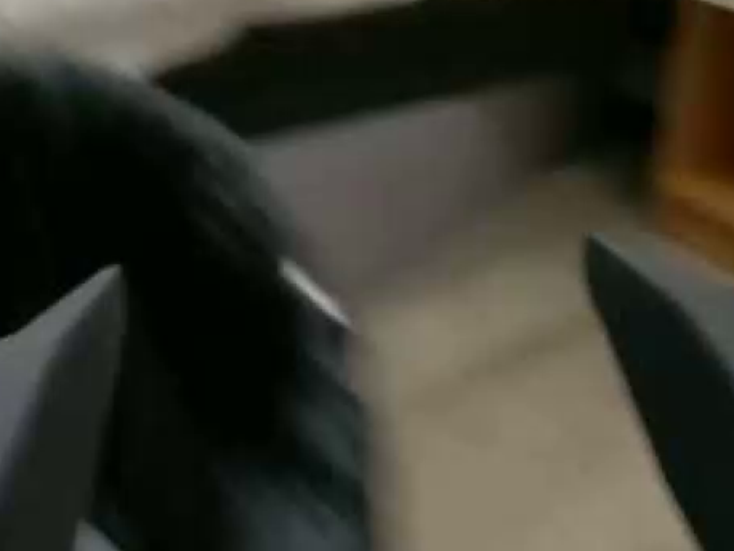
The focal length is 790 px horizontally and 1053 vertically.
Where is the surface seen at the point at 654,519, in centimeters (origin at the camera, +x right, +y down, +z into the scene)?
(26.8, 17.1, 77.8)

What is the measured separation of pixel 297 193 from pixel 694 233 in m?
0.650

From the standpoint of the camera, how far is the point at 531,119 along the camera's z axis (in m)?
1.267

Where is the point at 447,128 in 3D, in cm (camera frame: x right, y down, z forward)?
(10.7, -15.0, 107.6)

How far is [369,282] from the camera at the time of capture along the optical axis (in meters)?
1.026

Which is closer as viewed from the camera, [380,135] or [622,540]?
[622,540]

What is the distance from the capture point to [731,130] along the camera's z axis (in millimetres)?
1276

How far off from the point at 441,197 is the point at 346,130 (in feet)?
0.769

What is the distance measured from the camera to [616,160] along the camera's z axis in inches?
56.85

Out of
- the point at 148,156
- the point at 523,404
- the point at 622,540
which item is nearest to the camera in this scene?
the point at 148,156

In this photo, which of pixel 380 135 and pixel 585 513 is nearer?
pixel 585 513

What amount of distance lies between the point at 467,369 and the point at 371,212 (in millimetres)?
187

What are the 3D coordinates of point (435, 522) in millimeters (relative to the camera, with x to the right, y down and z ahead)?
(60, 169, 741)

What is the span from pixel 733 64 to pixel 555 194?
0.296m

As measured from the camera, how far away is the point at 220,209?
11.80 inches

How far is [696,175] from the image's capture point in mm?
1243

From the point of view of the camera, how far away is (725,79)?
1.219m

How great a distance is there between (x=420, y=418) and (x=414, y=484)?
0.086m

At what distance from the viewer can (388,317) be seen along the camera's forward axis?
0.993 meters

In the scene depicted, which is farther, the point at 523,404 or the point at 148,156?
the point at 523,404

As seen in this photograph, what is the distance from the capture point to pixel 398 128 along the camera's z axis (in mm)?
984

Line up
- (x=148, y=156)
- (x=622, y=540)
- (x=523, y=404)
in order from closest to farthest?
1. (x=148, y=156)
2. (x=622, y=540)
3. (x=523, y=404)
